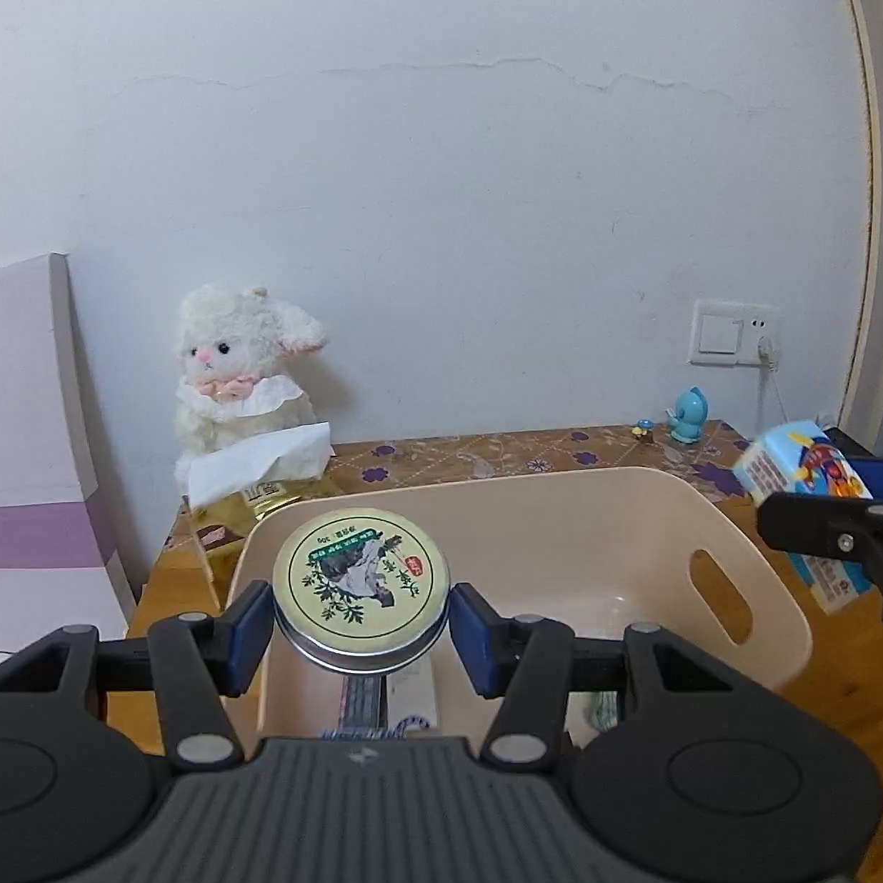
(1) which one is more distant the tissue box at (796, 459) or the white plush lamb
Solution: white plush lamb
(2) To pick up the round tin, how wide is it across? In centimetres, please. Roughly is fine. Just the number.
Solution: 5
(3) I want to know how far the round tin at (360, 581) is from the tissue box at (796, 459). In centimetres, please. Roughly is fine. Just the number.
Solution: 15
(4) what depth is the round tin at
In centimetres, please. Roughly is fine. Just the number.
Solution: 15
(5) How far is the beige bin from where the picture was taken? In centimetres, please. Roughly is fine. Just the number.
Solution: 37
